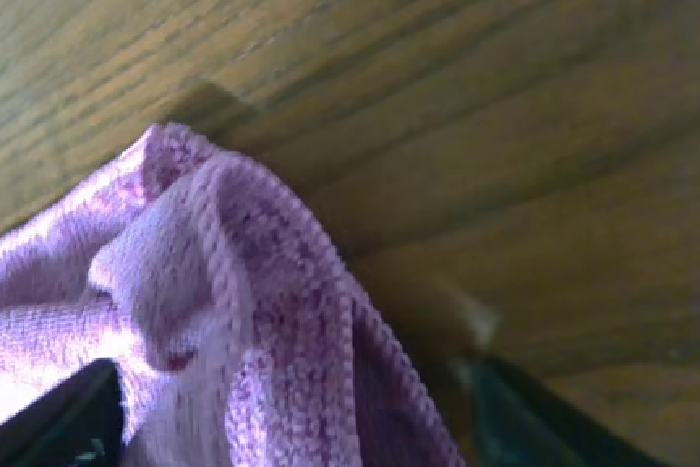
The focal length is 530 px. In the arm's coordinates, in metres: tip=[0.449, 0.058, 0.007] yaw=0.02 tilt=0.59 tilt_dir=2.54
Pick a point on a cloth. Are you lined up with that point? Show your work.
Cloth: pixel (175, 274)
Where the gripper would land: (290, 398)
Error right in the image ≈ -0.016 m
Error up in the image ≈ 0.023 m
Image right, in the arm's axes = (cos(yaw), sin(yaw)) = (cos(0.02), sin(0.02)) = (1.000, 0.020)
Image up, in the arm's axes = (-sin(yaw), cos(yaw)) = (-0.020, 1.000)
Move = error right · image right + error up · image up = -0.016 · (1.000, 0.020) + 0.023 · (-0.020, 1.000) = (-0.016, 0.023) m
New position = tip + move = (0.449, 0.058) + (-0.016, 0.023) = (0.433, 0.081) m
Length of the move = √((-0.016)² + 0.023²) = 0.028 m
Lined up (within 0.02 m)? 0.028 ≥ 0.02, so no
